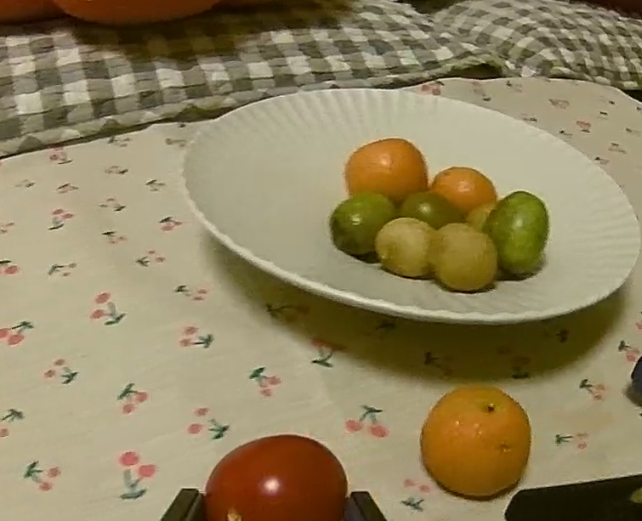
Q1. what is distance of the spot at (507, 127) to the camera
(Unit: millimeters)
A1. 352 millimeters

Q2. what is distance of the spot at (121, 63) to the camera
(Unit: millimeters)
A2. 388 millimeters

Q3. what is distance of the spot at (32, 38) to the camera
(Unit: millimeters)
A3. 382 millimeters

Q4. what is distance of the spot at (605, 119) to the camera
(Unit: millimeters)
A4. 475 millimeters

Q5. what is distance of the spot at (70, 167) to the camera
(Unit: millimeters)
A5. 349 millimeters

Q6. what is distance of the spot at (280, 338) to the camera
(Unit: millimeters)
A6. 241 millimeters

